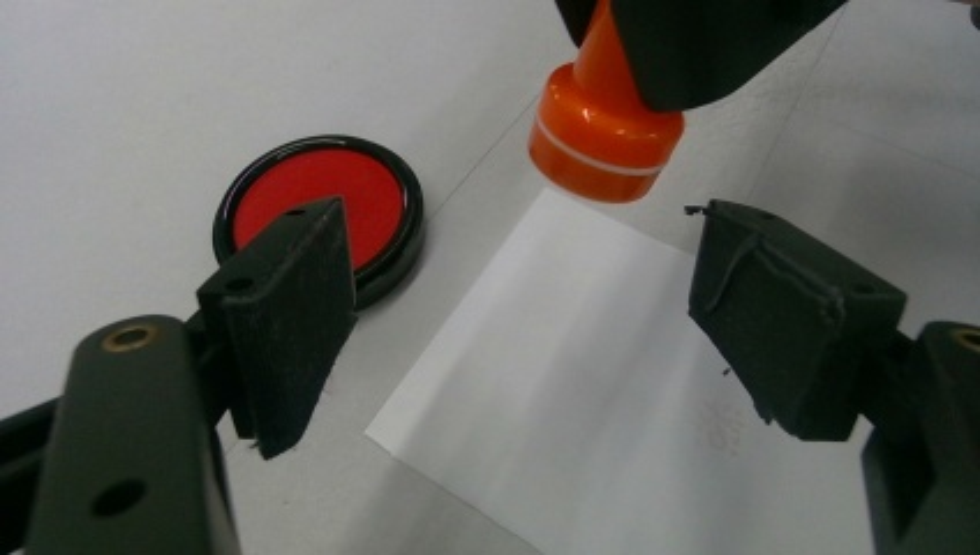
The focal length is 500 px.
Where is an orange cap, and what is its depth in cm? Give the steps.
Pixel: (604, 142)
Edges: (552, 74), (670, 146)
Apparent size = √((670 − 552)² + (146 − 74)²) = 138 px
Actual size ≈ 2.3 cm
Distance from the camera = focal length × actual size ÷ apparent size = 500 × 2.3 ÷ 138 = 8.3 cm
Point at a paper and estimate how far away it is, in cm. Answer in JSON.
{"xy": [567, 410], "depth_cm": 14.3}
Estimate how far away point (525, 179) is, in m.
0.186
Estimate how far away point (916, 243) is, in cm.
17.0
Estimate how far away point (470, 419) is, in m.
0.142
